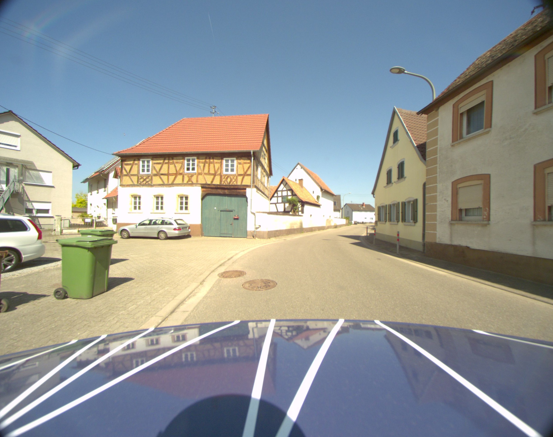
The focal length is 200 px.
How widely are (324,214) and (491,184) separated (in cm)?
2341

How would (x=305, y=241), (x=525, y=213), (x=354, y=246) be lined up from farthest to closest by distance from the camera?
(x=305, y=241), (x=354, y=246), (x=525, y=213)

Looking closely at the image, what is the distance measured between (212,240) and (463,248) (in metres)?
13.0

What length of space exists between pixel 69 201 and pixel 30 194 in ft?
7.89

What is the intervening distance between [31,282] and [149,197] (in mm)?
12279

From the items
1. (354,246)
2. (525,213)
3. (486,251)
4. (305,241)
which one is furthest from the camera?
(305,241)

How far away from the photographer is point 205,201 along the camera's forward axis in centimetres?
1553

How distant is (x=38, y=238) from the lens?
18.5ft

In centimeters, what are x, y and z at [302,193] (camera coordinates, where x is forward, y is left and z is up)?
(2494, -317, 310)

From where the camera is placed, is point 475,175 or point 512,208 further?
point 475,175

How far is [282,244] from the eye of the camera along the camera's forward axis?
13.1 meters

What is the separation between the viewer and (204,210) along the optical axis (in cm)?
1557

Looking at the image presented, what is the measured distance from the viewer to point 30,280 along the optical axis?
16.0 ft

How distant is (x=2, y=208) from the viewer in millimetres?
13786

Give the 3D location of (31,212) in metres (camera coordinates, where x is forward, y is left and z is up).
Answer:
(16.90, 20.99, 0.49)

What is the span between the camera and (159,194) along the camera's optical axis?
15613mm

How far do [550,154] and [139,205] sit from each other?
891 inches

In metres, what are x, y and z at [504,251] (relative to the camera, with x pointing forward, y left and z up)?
(5.69, -6.26, -0.92)

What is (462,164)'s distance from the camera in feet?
22.5

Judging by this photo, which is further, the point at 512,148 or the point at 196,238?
the point at 196,238

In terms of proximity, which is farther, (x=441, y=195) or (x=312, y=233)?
(x=312, y=233)

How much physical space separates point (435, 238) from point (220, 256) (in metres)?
8.63

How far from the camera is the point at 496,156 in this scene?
588cm
